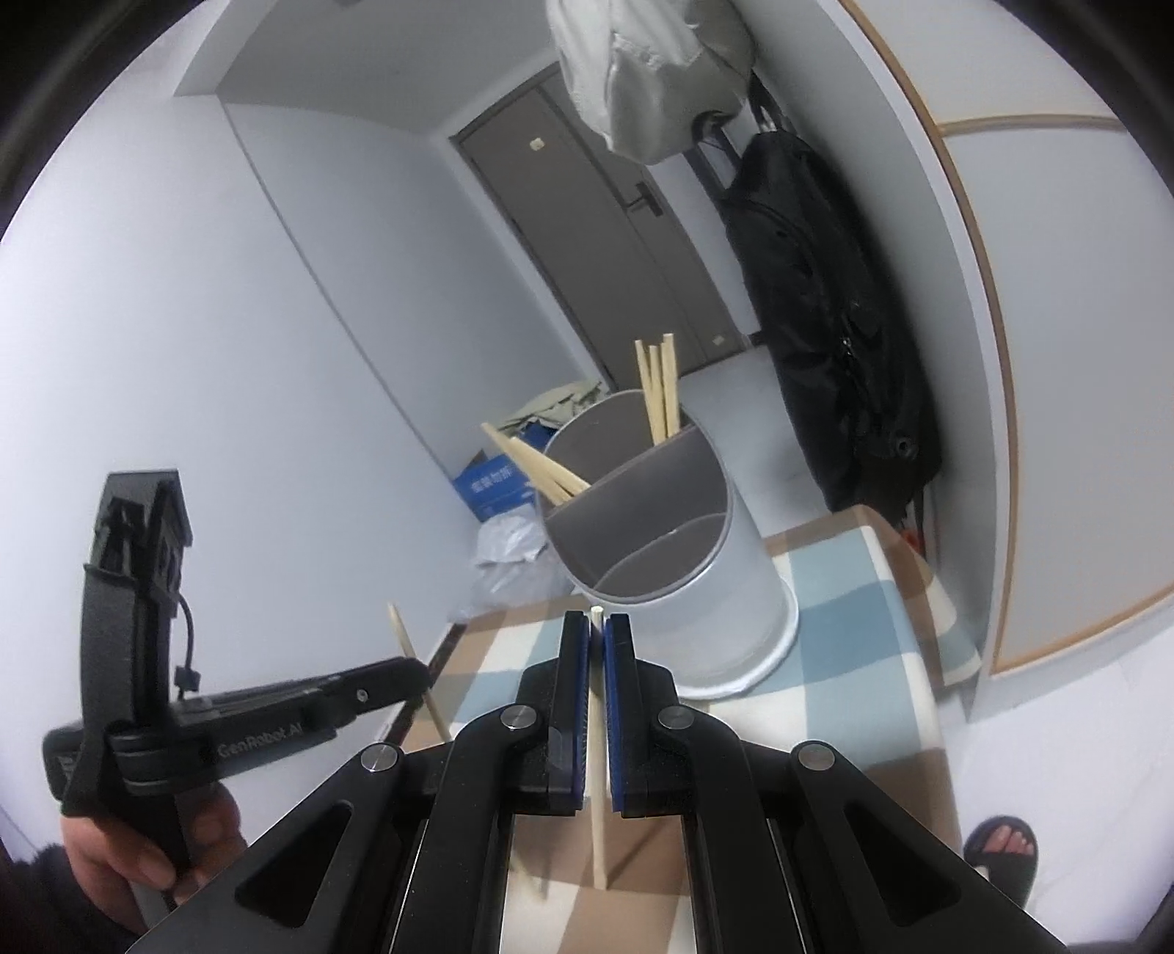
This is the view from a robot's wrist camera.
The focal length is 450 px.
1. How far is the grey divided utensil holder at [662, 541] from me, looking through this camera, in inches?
The grey divided utensil holder at [662, 541] sits about 9.6 in away.
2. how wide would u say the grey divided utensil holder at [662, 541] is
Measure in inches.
Close to 3.8 in.
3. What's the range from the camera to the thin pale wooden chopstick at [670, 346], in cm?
24.5 cm, roughly.
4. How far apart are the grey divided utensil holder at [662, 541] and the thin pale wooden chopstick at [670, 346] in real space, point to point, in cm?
Close to 11.1 cm.
